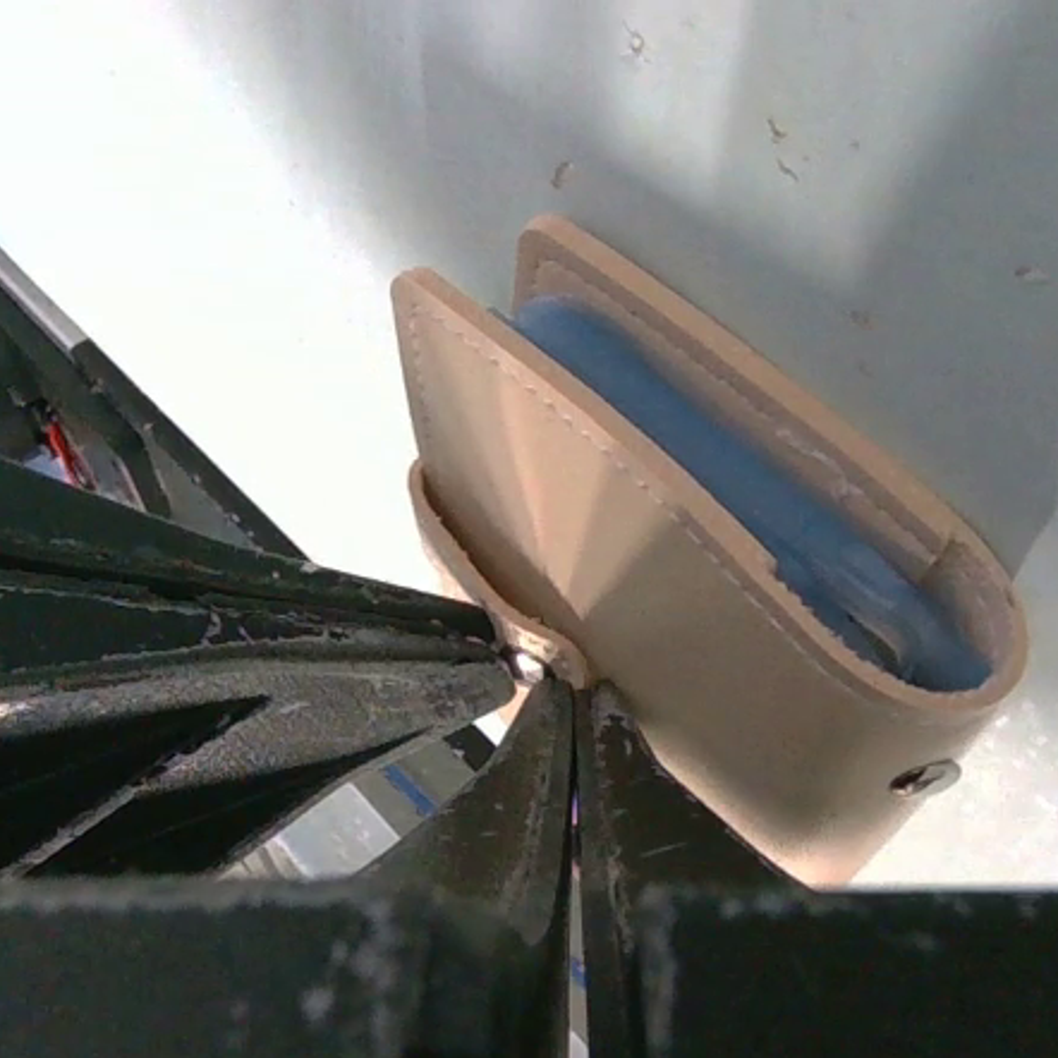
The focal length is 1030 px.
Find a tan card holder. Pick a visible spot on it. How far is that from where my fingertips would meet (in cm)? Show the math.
Where the fingertips would meet: at (576, 698), depth ≈ 14.9 cm
Tan card holder: at (590, 544), depth ≈ 11.9 cm
Forward = object depth - fingertip depth = 11.9 - 14.9 = -3.0 cm
Right of the fingertips ≈ 0.2 cm
Down from the fingertips ≈ -2.1 cm
Straight-line distance = √(forward² + right² + down²) = √((-3.0)² + 0.2² + (-2.1)²) = 3.7 cm
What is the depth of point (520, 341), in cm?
11.4
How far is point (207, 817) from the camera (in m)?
0.141
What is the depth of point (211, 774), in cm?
13.6
